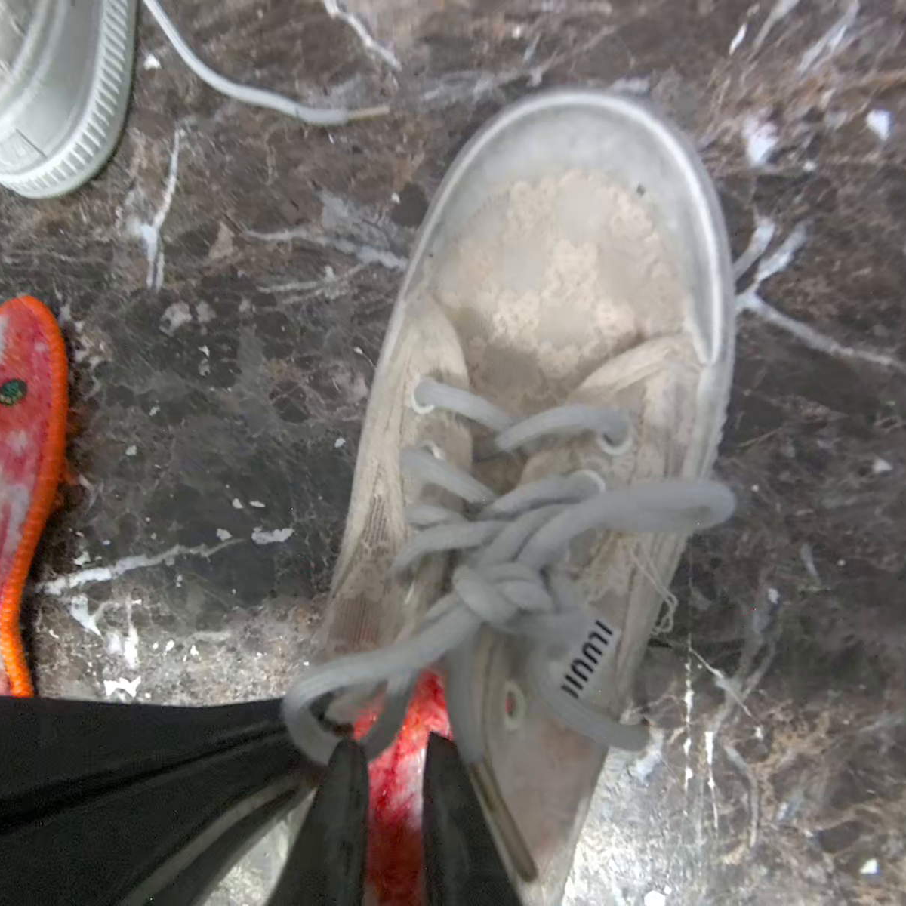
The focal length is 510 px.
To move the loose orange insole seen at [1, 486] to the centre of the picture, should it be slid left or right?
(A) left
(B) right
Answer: B
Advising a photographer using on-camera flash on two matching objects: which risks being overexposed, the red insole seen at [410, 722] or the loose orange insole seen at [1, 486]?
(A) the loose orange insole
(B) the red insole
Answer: B
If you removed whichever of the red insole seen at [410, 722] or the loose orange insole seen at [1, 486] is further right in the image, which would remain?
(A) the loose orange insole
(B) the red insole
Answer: A
